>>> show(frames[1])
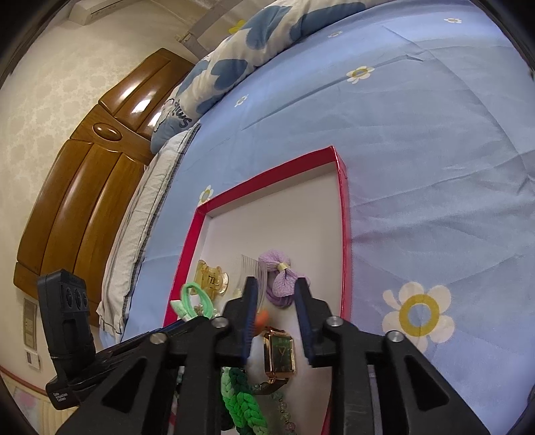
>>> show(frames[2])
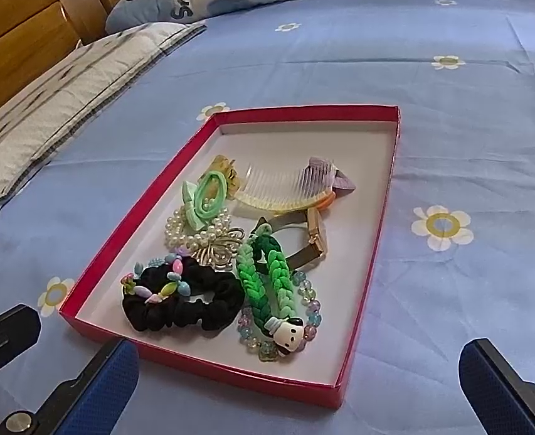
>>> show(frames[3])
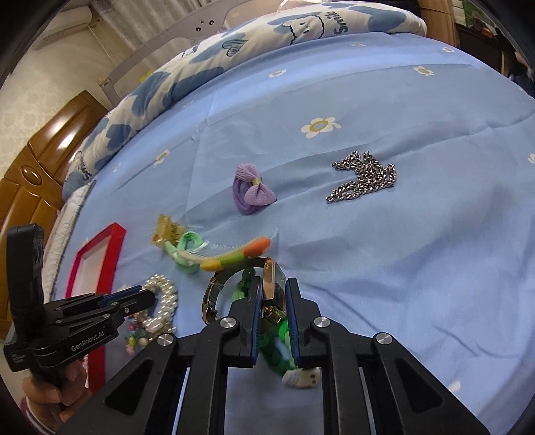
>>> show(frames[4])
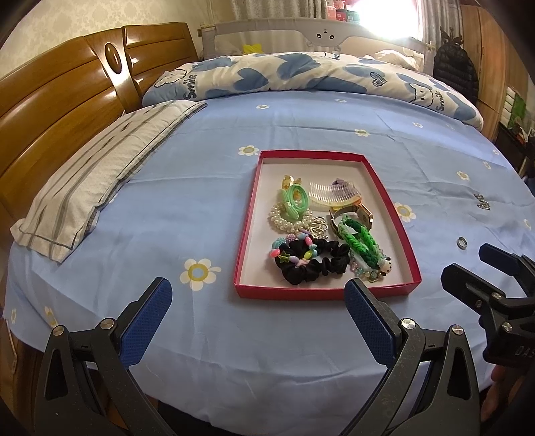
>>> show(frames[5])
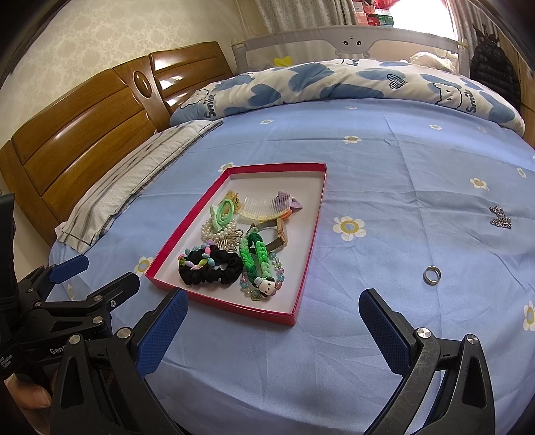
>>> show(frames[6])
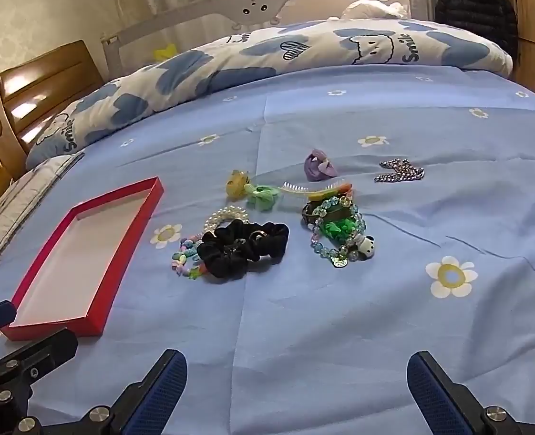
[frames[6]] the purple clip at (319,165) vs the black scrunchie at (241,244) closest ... The black scrunchie.
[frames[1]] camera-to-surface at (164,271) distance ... 33.6 centimetres.
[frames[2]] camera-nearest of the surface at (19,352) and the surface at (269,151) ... The surface at (19,352).
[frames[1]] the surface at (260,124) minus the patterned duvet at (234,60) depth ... -19.9 centimetres.
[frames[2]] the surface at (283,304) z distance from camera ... 22.7 centimetres.
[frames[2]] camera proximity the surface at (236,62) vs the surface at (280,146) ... The surface at (280,146).
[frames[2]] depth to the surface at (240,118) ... 43.6 centimetres.
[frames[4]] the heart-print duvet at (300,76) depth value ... 73.3 centimetres.
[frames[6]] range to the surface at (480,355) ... 14.6 centimetres.
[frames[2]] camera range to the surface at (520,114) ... 33.5 centimetres.
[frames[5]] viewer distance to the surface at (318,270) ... 23.6 centimetres.
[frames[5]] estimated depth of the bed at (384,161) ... 36.8 centimetres.
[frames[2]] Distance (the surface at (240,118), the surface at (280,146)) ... 7.3 centimetres.
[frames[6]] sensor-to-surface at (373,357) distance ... 17.0 centimetres.
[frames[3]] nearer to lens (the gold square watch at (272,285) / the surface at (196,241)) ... The gold square watch at (272,285).
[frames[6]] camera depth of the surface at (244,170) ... 45.3 centimetres.
